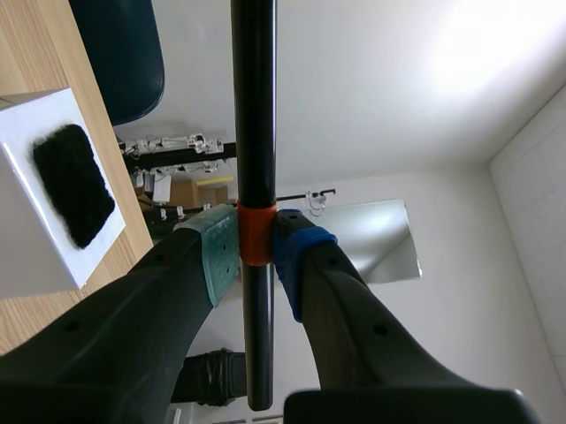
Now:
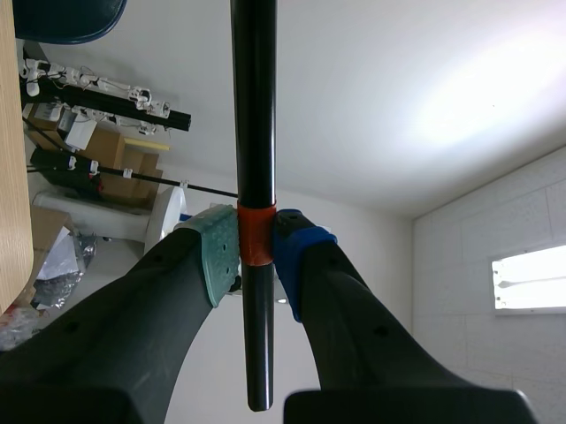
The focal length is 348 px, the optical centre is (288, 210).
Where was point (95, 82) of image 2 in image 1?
[160, 144]
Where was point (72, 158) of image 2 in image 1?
[162, 210]
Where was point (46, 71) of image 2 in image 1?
[124, 150]
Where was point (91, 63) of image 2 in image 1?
[152, 130]
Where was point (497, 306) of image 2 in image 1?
out of view
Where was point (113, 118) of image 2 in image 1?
[182, 168]
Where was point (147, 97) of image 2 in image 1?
[202, 140]
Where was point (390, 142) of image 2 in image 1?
[428, 97]
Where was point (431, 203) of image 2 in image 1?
[497, 140]
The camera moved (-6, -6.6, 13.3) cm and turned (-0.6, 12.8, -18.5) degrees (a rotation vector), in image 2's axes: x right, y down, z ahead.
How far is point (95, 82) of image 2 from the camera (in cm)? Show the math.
In image 1: (160, 144)
Lens distortion: small
Corrected for the turn = (160, 144) rotated by (0.6, -12.8, 18.5) degrees = (96, 78)
Shift in y = 78 - 82 = -4 px, too small to triangulate
Depth ≈ 150.1 cm
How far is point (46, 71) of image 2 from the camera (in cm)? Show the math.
In image 1: (124, 150)
Lens distortion: small
Corrected for the turn = (124, 150) rotated by (0.6, -12.8, 18.5) degrees = (51, 68)
Shift in x = 51 - 46 = 5 px, too small to triangulate
Depth ≈ 147.3 cm
